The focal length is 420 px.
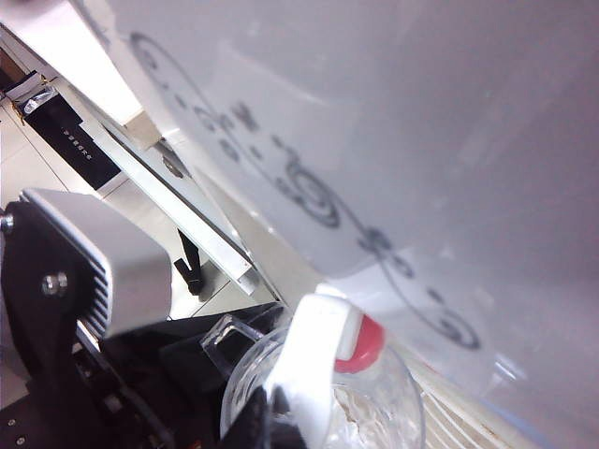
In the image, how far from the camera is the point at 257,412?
3.40 inches

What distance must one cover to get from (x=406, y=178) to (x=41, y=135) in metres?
1.50

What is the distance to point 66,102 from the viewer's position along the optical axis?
127.6 cm

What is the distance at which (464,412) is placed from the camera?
27.2 centimetres

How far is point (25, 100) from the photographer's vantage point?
129.0cm

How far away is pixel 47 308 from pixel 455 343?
0.11 metres

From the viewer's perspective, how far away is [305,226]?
0.280 feet

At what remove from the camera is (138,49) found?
0.287 ft

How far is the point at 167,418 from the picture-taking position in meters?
0.16

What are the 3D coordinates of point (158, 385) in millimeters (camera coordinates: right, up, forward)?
(-57, -63, 167)

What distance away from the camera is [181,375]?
0.586 feet

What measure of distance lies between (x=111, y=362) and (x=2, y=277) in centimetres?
5.6

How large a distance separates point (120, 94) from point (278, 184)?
24.8 centimetres

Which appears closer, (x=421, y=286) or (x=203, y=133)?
(x=421, y=286)

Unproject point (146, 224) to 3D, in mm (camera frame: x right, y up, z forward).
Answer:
(-478, -5, 1288)

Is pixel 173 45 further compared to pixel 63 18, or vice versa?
pixel 63 18

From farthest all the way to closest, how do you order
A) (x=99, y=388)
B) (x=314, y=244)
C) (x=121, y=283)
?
(x=99, y=388) > (x=121, y=283) > (x=314, y=244)

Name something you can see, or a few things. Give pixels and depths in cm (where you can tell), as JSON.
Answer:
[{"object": "clear plastic mug", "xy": [398, 412]}, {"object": "white vertical switch", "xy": [314, 360], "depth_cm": 10.1}, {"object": "hot water outlet", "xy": [367, 342]}]
